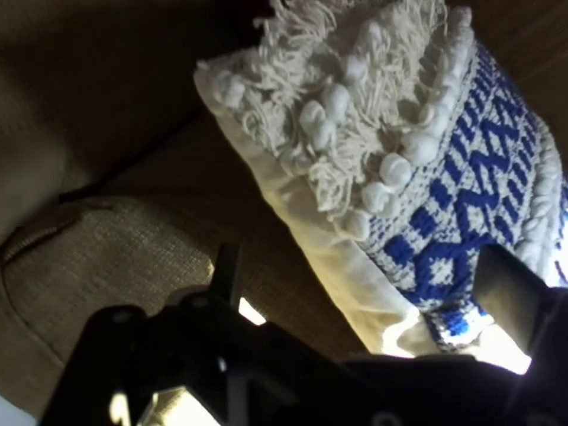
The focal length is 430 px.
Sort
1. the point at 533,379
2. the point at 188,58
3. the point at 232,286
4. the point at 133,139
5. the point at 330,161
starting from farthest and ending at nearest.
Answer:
the point at 188,58
the point at 133,139
the point at 330,161
the point at 232,286
the point at 533,379

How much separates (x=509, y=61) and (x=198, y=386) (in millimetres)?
588

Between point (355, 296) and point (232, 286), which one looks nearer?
point (232, 286)

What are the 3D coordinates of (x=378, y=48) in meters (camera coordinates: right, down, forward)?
(0.054, -0.094, 0.250)

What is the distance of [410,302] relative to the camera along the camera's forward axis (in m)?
0.246

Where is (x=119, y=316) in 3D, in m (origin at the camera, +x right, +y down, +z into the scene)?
(-0.040, 0.025, 0.104)

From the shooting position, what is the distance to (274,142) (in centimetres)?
22.1

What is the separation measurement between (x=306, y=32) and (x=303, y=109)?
0.165 feet

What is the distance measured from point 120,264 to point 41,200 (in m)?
0.086

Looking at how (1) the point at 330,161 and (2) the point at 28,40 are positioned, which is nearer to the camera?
(1) the point at 330,161

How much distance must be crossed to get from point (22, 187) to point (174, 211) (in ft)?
0.383

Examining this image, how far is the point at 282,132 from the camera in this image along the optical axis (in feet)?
0.730

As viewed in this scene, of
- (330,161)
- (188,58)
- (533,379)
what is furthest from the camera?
(188,58)

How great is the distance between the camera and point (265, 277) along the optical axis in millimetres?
360

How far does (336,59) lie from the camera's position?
24.2 cm

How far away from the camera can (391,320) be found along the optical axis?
24.6 cm

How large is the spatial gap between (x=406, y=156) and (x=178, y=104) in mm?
283

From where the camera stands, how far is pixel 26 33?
34.2 cm

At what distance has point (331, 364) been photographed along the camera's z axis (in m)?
0.086

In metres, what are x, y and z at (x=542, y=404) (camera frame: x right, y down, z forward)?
(0.043, 0.032, 0.073)

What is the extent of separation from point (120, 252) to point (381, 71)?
0.232 m

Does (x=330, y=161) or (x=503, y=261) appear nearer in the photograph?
(x=503, y=261)

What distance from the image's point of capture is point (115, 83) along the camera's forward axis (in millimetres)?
393
